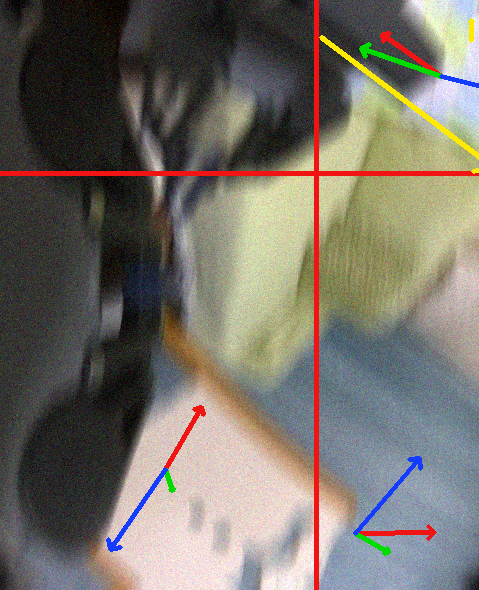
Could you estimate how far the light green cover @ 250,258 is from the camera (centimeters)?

about 69.9cm

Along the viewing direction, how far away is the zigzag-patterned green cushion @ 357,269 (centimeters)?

about 83.6cm

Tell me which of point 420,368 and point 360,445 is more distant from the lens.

point 420,368

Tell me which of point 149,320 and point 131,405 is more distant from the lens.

point 149,320

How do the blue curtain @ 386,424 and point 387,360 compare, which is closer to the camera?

the blue curtain @ 386,424

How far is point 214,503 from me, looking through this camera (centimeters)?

about 35.1cm

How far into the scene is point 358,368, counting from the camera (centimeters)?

about 123.0cm

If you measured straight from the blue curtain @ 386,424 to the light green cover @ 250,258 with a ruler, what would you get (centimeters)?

about 106.8cm

